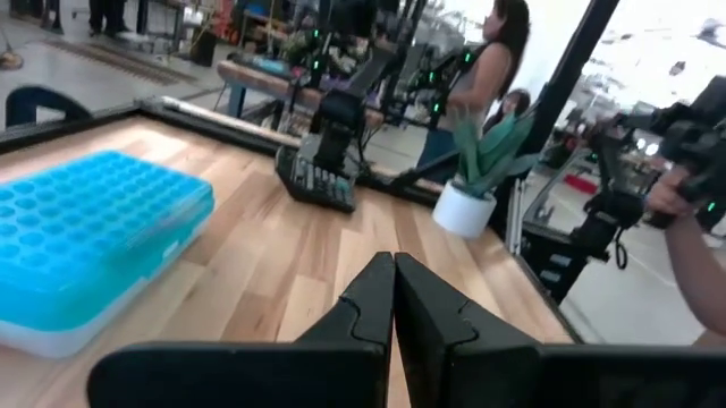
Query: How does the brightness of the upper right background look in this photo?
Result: It is very bright and washed out.
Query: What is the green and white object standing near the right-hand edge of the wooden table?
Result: It is a green-leaved plant in a white pot.
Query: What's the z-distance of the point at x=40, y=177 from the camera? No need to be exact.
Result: 29 centimetres.
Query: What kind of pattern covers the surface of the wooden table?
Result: Light and dark wood strips
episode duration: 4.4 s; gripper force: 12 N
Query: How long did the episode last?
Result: The episode lasted 4.4 s.
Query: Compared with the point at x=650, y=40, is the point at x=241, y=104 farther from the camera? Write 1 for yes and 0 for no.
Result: 0
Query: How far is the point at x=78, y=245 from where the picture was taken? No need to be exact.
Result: 24 centimetres.
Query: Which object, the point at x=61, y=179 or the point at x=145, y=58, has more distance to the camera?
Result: The point at x=145, y=58.
